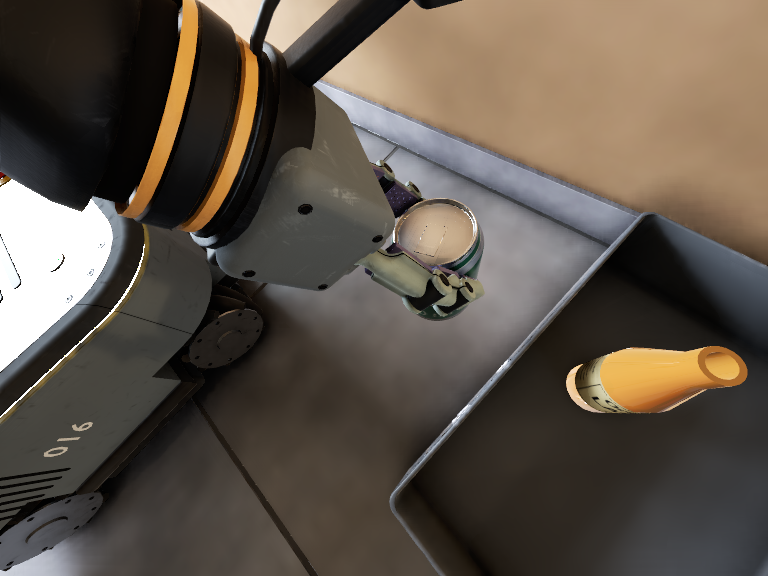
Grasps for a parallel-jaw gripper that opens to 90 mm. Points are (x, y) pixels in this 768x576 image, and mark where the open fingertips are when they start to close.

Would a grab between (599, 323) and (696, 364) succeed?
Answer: No

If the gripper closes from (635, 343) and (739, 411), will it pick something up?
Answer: Yes

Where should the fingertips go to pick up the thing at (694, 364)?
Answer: [[655, 340], [696, 411]]

